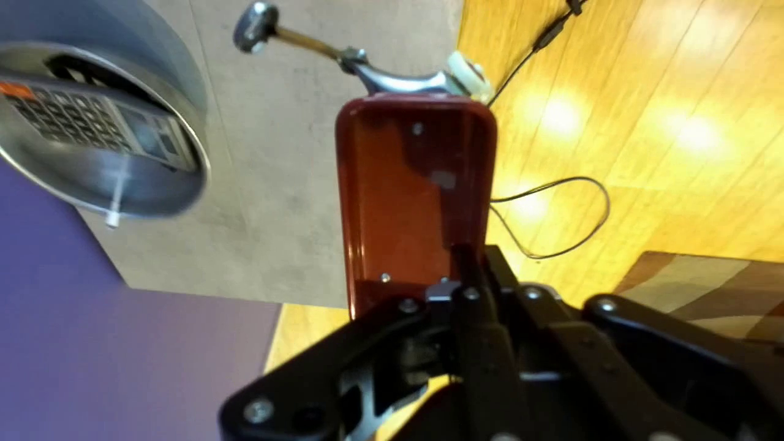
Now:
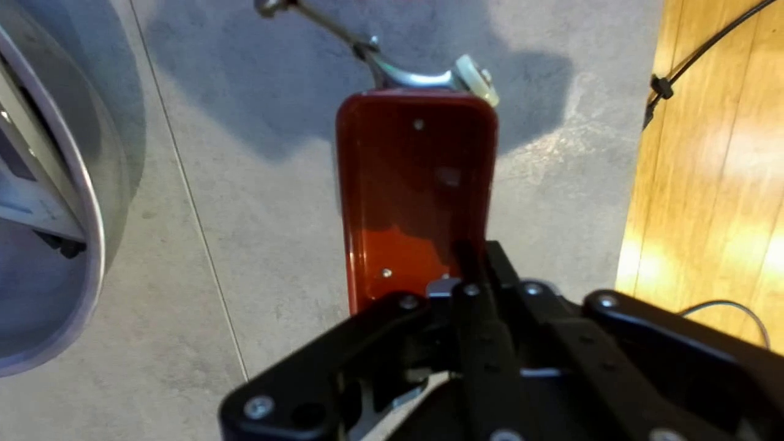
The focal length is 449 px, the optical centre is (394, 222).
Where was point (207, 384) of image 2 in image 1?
[226, 229]
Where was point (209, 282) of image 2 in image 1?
[232, 184]
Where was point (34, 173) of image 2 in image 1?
[179, 158]
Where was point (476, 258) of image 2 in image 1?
on the gripper
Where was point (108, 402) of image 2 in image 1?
[169, 232]
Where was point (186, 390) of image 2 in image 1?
[215, 230]
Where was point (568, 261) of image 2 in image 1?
hidden
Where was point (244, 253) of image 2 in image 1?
[252, 174]
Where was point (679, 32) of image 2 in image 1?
out of view
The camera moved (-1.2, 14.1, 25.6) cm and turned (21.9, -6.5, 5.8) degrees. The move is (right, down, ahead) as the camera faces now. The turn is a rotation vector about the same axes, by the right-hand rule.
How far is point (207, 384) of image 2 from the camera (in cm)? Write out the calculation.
In image 1: (226, 229)
Lens distortion: small
Corrected for the turn = (226, 229) rotated by (-21.9, 6.5, -5.8) degrees = (281, 423)
Shift in x = 281 − 207 = 74 px
Pixels from centre = 281 − 394 = -113 px
Depth = (focal length × move right − pixels from centre × move ahead) / shift = (449 × (-1.2) − (-113) × 25.6) / 74 = (-538.8 − (-2892.8)) / 74 = 2354 / 74 = 31.8 cm
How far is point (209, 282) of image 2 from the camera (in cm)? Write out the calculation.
In image 1: (232, 184)
Lens distortion: small
Corrected for the turn = (232, 184) rotated by (-21.9, 6.5, -5.8) degrees = (288, 373)
Shift in y = 373 − 282 = 91 px
Pixels from centre = 373 − 222 = 151 px
Depth = (focal length × move down − pixels from centre × move ahead) / shift = (449 × 14.1 − 151 × 25.6) / 91 = (6330.9 − 3865.6) / 91 = 2465.3 / 91 = 27.1 cm
